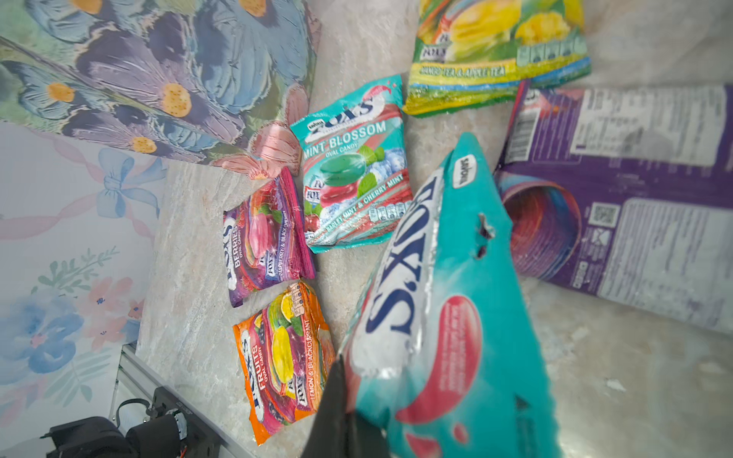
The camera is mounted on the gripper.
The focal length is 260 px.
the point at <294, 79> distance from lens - 12 inches
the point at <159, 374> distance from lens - 19 inches
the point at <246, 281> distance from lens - 13 inches
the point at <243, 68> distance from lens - 10 inches
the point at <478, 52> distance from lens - 8 inches
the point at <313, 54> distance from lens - 14 inches
